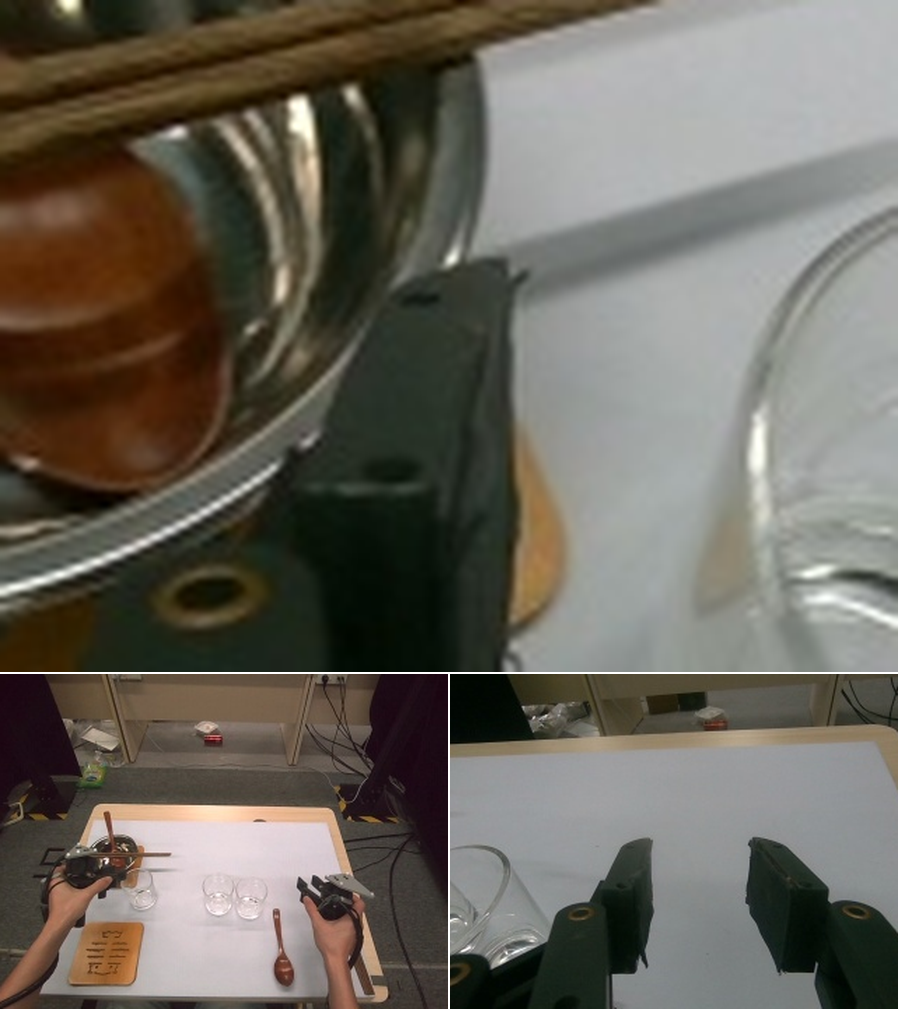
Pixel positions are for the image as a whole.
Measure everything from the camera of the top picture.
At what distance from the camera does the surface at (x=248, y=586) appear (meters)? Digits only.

0.073

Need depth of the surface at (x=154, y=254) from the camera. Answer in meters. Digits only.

0.200

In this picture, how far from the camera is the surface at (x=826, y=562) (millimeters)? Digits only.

205

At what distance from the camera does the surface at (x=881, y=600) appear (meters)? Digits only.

0.203

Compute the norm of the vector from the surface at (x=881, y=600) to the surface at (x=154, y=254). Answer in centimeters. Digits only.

11.9

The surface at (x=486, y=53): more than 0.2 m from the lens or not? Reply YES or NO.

YES

